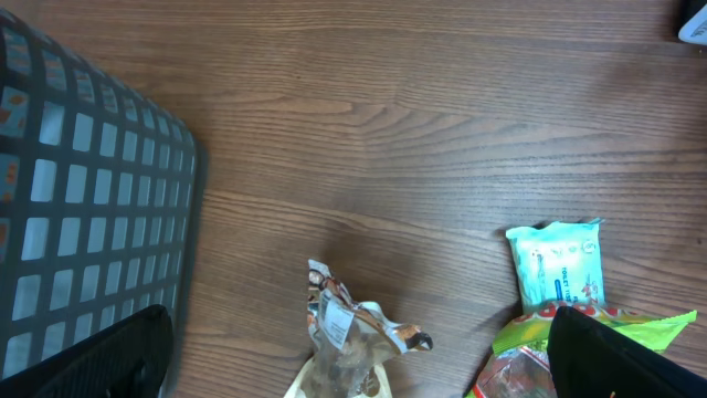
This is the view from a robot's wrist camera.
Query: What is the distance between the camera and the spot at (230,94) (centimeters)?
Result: 43.0cm
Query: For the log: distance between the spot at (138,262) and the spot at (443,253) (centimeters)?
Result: 28.8cm
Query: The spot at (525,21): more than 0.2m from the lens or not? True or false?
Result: true
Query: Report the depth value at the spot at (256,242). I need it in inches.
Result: 16.3in
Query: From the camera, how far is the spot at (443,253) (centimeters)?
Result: 37.6cm
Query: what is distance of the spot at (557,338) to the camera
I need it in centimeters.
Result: 8.6cm
